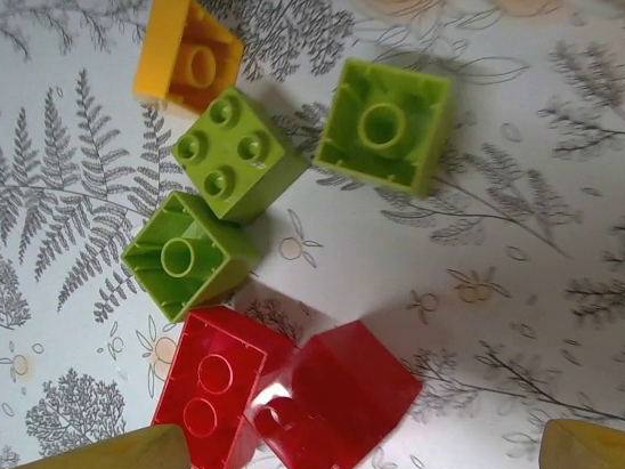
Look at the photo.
> Homework: given the wrist camera view, must the robot's hand move up or down to point directly at the green brick at (235, 154)?
up
> Tell me the distance from the camera to the green brick at (235, 154). I need it in cm. Roughly is fine.
14
> to point at the green lego at (187, 257) how must the gripper move in left right and up down
I need it in cm. Roughly is fine. Positive means right and down.
-6, -1
> How far to go forward till I'm level with the orange-yellow plastic brick at (189, 62)? I need it in cm. Roughly is fine.
9
> The orange-yellow plastic brick at (189, 62) is on the left or the right of the end effector?
left
> How much farther forward along the approach axis is the green lego at (187, 257) than the fingertips? I need it in cm. Roughly is fine.
7
